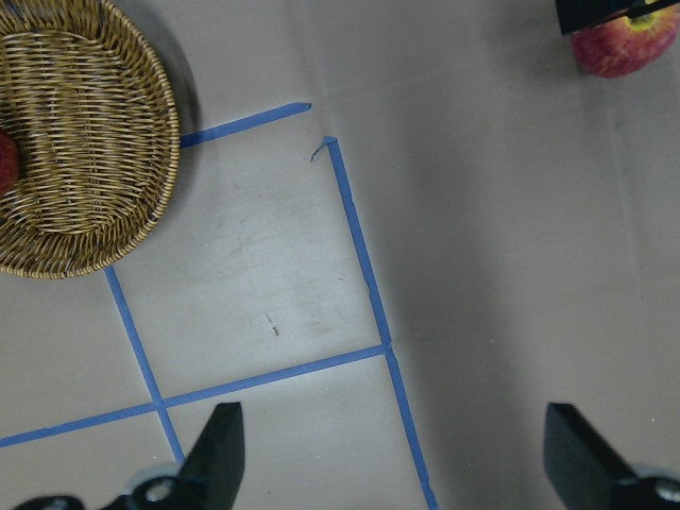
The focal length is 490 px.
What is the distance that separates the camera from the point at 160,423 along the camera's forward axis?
1.610 ft

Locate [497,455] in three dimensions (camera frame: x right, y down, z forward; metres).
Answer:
(0.152, 0.200, 0.487)

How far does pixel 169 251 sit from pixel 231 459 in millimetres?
355

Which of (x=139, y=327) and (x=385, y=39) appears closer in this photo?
(x=385, y=39)

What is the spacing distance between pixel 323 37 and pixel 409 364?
306 millimetres

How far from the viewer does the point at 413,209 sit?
44.4 cm

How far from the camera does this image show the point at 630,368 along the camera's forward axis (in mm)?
466

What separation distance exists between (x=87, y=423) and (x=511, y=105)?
1.659ft

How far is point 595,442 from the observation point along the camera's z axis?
120 mm

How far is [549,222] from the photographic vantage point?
442 mm

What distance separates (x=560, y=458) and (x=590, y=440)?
16 mm

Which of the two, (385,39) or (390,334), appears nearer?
(385,39)

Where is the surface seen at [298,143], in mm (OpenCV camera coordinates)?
(-41, -98, 436)

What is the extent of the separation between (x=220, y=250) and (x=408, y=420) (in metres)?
0.24

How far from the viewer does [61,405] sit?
490mm

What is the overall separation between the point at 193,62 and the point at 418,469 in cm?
43.8

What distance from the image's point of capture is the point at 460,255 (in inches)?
17.73

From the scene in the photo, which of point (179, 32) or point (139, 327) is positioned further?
point (139, 327)

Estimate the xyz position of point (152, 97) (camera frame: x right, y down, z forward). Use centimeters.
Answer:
(-16.2, -13.2, 41.3)

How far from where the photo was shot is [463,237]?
1.467 ft

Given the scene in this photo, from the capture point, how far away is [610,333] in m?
0.46
